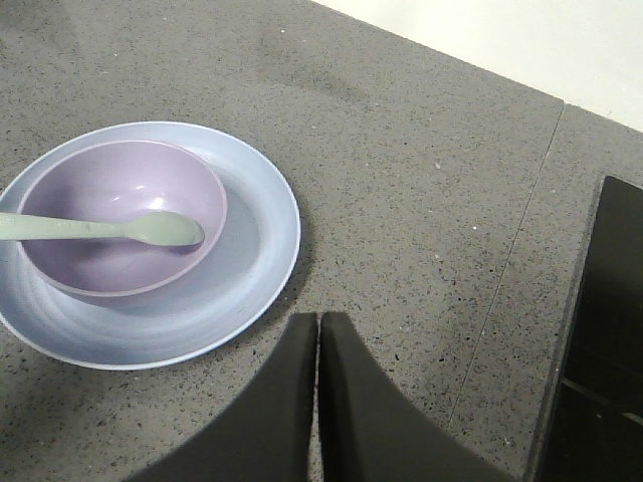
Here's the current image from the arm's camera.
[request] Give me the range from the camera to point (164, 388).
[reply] 0.32 meters
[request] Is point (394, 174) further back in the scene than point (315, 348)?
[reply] yes
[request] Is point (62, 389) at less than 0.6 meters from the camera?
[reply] yes
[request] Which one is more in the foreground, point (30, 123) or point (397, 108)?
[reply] point (30, 123)
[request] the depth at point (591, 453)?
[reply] 0.32 meters
